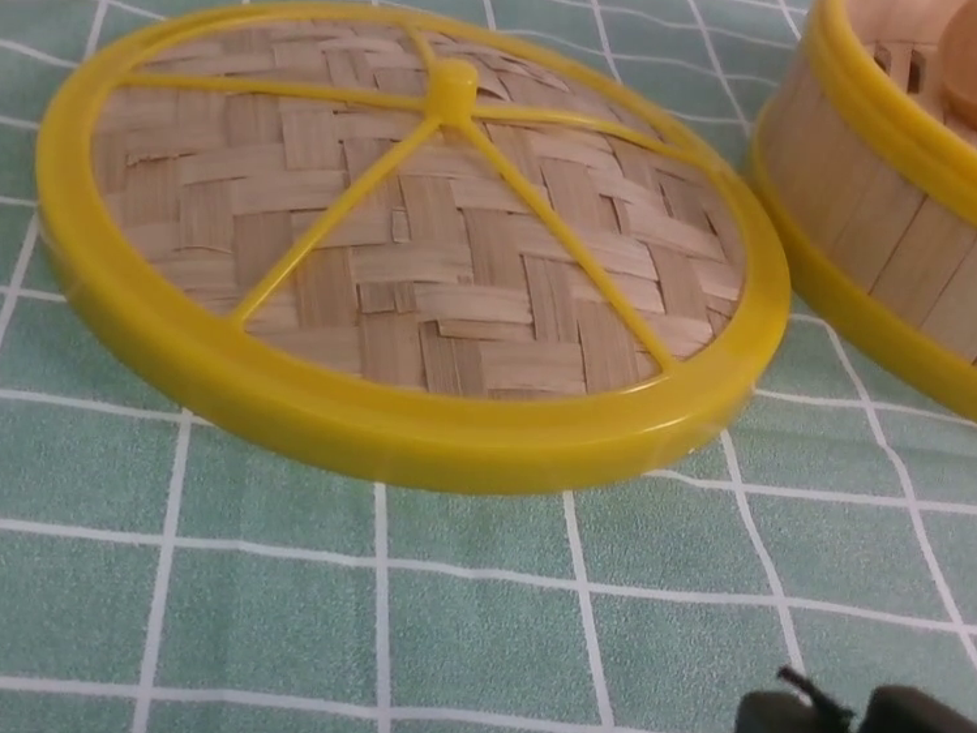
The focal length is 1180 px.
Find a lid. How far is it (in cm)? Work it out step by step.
Pixel: (410, 244)
Edges: (37, 145), (773, 353)
Apparent size = √((773 − 37)² + (353 − 145)²) = 765 px
Real size ≈ 21.3 cm
Depth = focal length × real size ÷ apparent size = 1180 × 21.3 ÷ 765 = 32.9 cm
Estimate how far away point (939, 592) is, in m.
0.302
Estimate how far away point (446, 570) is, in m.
0.272
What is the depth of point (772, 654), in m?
0.274
